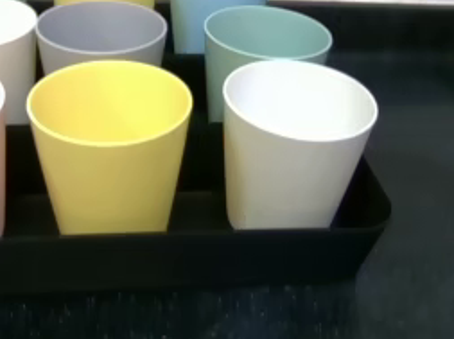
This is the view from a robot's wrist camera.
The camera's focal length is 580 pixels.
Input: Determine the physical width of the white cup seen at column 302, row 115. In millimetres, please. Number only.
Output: 63
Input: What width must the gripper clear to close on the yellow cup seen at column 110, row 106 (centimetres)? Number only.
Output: 6.3
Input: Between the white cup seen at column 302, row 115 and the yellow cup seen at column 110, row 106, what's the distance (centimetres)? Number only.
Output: 10.1
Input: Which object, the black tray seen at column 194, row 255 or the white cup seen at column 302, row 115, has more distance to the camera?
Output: white cup
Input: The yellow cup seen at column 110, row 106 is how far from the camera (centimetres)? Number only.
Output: 29.8
